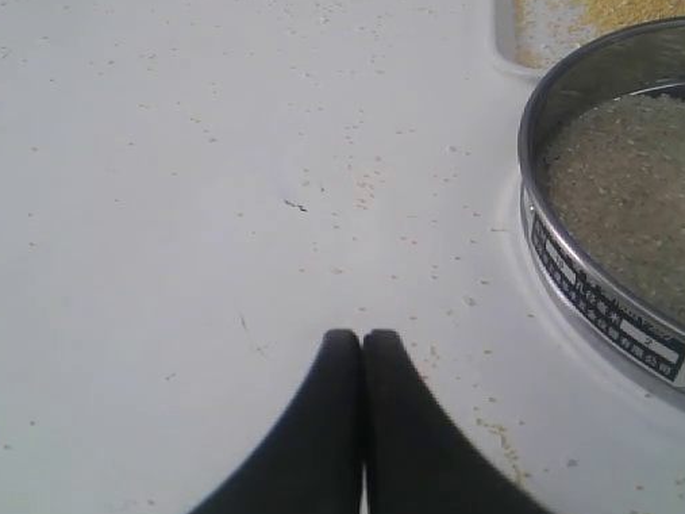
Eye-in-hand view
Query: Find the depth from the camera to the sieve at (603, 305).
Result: 236mm.
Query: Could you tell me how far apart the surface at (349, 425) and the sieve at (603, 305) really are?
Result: 175mm.
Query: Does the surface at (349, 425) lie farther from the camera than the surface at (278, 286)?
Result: No.
